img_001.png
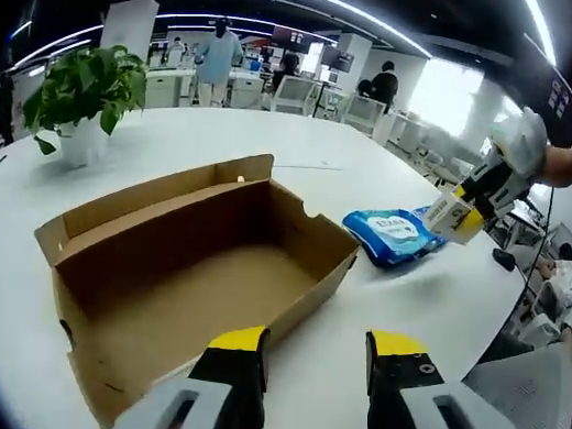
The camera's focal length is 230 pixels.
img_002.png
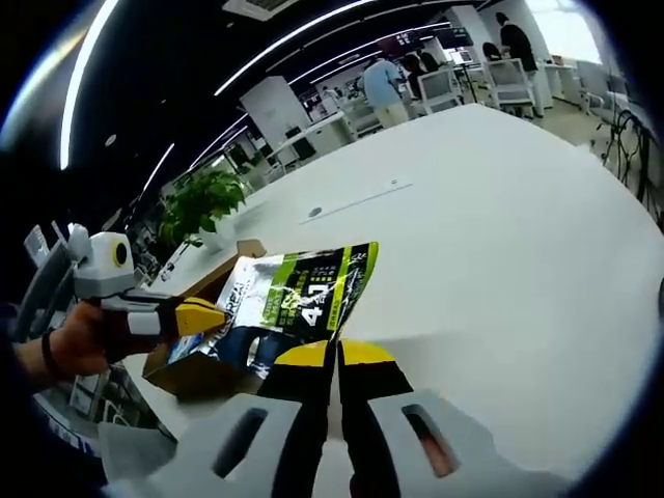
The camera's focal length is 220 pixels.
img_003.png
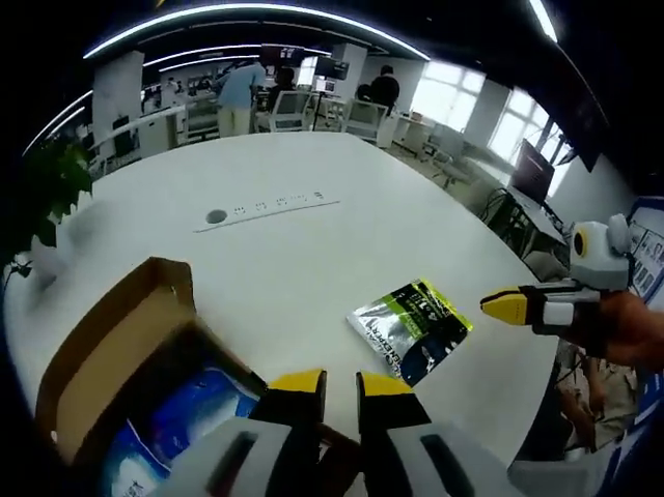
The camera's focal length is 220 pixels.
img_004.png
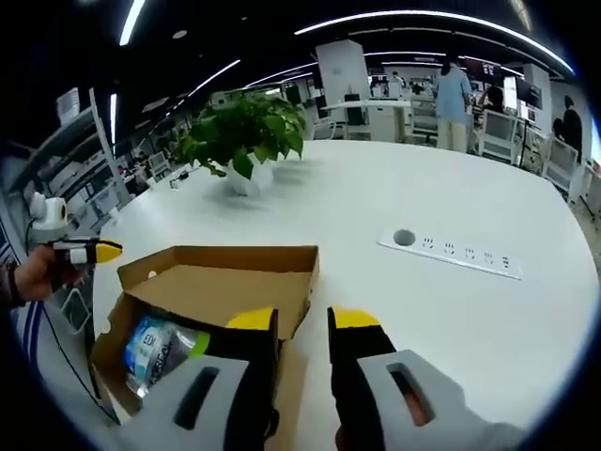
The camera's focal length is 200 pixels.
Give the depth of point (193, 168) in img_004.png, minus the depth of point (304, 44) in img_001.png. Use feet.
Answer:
-4.6
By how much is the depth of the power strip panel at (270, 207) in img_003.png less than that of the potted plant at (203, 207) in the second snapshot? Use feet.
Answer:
0.9
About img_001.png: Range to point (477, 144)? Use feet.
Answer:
9.9
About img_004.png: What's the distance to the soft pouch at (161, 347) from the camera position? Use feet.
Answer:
0.5
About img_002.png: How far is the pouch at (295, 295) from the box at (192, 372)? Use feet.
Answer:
0.8
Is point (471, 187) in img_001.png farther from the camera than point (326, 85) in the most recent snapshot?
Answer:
no
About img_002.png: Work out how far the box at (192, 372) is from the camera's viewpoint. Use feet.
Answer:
0.8
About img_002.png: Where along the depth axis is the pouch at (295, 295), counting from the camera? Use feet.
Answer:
0.6
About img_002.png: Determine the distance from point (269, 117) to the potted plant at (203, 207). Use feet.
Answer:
17.5
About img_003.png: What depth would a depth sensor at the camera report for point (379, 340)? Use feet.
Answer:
0.8
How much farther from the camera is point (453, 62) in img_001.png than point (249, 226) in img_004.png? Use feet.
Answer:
8.5
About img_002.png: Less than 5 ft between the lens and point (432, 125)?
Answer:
yes
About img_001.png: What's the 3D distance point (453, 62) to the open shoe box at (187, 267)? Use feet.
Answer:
17.9
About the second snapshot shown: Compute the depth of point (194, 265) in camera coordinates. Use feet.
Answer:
2.8
